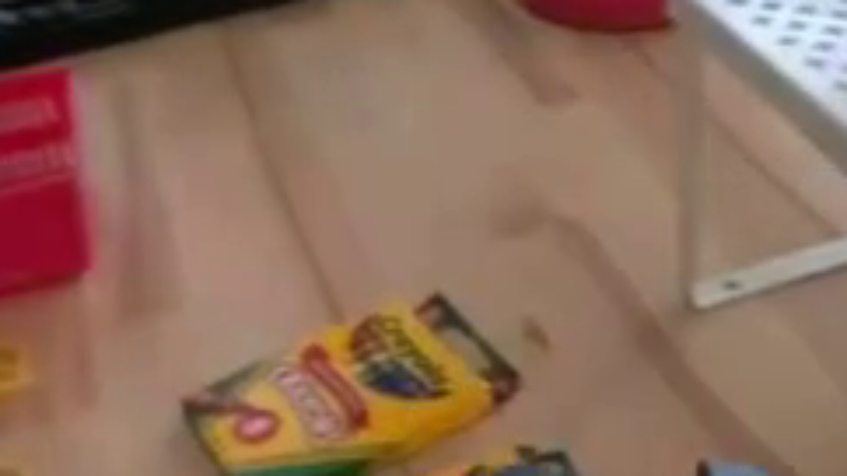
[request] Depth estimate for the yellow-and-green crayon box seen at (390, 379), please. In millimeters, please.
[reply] Looks like 434 millimeters.
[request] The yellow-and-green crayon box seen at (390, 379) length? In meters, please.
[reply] I'd guess 0.111 meters.
